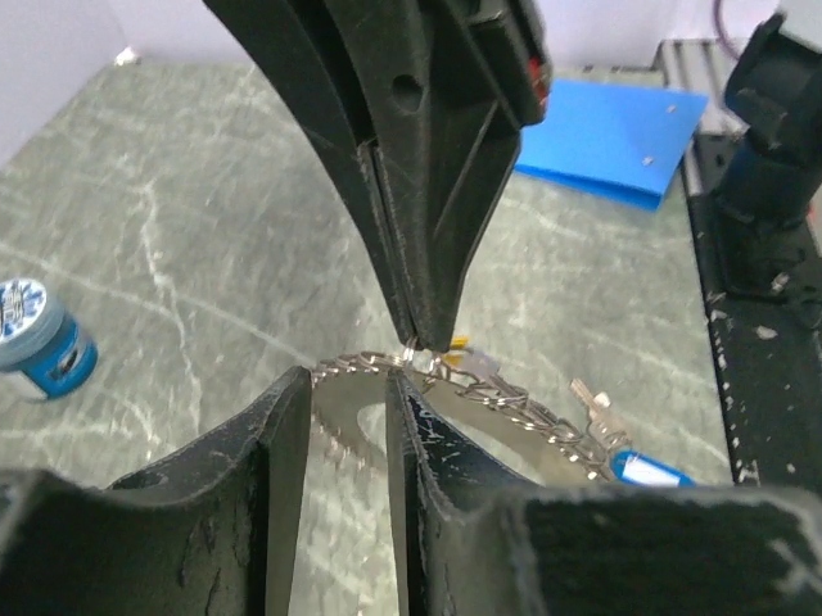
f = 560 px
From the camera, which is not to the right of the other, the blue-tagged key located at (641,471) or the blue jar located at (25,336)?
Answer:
the blue jar
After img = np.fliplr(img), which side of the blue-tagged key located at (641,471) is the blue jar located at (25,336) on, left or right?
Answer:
right
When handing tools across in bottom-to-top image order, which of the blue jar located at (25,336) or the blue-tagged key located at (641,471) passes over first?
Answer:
the blue-tagged key
